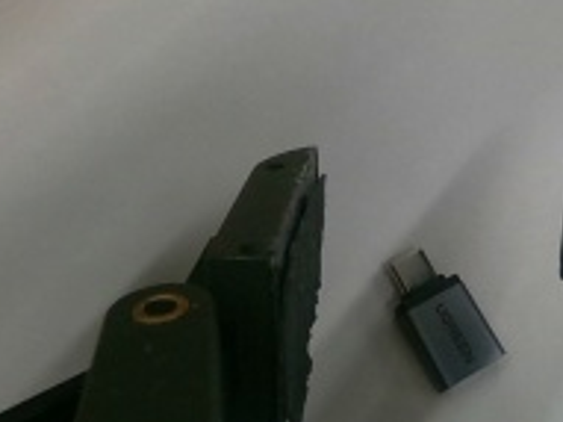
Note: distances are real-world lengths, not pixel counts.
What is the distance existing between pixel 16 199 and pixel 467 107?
103 millimetres

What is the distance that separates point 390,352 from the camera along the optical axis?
130 mm

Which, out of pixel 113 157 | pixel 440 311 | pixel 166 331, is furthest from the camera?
pixel 113 157

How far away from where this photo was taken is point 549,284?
134 mm

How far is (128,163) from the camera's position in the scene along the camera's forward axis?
14.8 cm

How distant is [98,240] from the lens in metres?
0.141

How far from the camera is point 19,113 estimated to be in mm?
153

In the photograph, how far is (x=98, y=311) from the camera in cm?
13.5

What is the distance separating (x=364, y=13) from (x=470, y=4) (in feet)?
0.097

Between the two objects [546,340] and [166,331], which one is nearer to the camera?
[166,331]

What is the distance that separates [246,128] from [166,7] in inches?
1.61

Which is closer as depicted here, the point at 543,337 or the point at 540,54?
the point at 543,337

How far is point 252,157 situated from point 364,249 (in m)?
0.033

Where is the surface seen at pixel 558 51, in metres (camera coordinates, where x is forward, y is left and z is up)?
(0.158, -0.073, 0.042)

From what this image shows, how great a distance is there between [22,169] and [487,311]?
0.104 m

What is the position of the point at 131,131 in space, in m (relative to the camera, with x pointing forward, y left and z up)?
(0.151, 0.033, 0.018)

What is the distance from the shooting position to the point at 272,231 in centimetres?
7.9

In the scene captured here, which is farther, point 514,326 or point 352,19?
point 352,19

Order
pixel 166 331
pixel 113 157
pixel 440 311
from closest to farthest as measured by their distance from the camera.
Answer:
1. pixel 166 331
2. pixel 440 311
3. pixel 113 157

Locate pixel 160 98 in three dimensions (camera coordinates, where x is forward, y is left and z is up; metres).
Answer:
(0.154, 0.027, 0.026)

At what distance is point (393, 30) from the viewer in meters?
0.161

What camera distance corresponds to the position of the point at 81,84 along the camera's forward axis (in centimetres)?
15.6

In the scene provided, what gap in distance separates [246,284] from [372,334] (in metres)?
0.064
